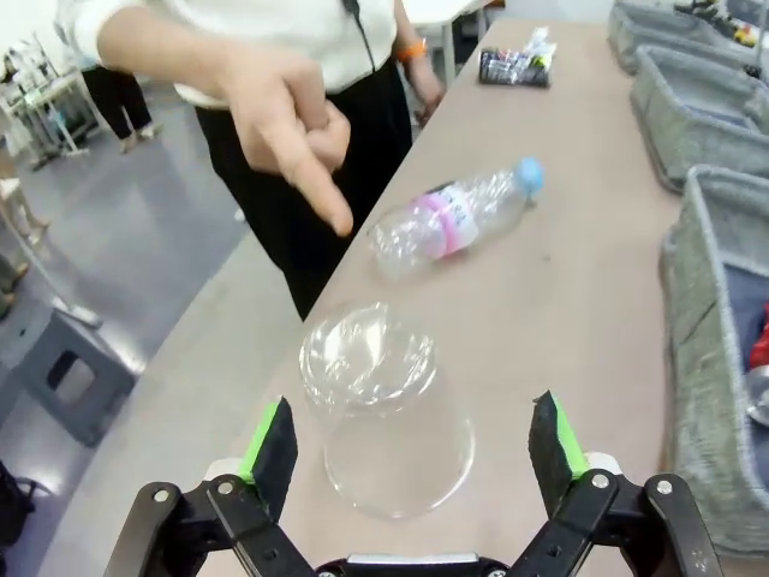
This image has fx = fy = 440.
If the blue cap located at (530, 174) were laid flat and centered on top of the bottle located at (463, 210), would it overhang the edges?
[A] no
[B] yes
A
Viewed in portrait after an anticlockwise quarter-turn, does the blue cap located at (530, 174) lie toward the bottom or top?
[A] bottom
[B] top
B
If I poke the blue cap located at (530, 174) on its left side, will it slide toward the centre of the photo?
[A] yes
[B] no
B
